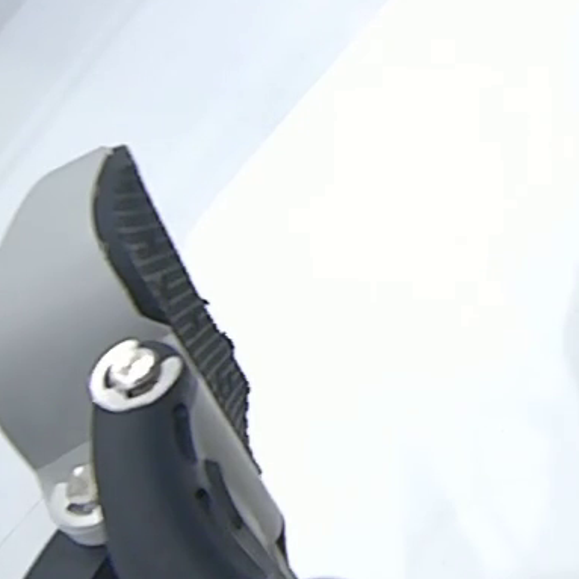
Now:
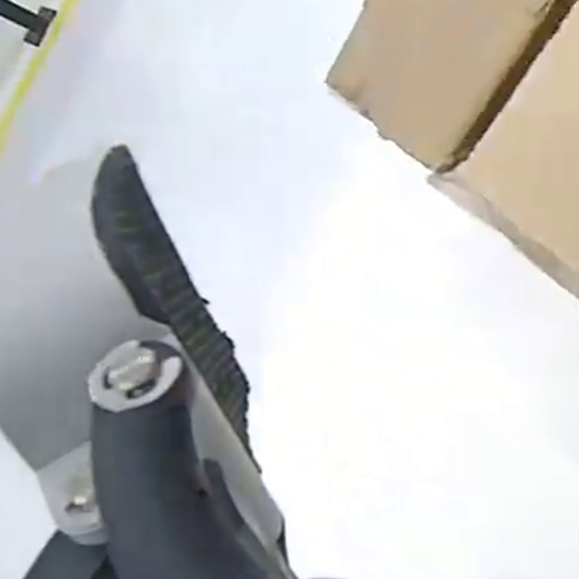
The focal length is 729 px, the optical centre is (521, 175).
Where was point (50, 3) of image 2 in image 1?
out of view
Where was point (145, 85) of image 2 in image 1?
out of view
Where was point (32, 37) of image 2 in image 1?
out of view
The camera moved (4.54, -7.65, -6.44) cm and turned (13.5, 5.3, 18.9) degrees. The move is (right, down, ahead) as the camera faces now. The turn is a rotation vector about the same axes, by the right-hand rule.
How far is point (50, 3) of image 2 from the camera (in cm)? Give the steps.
In image 1: out of view, so can't triangulate
Depth by eye ≈ 241.7 cm
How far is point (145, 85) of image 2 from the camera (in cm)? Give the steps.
In image 1: out of view, so can't triangulate
Depth by eye ≈ 191.8 cm
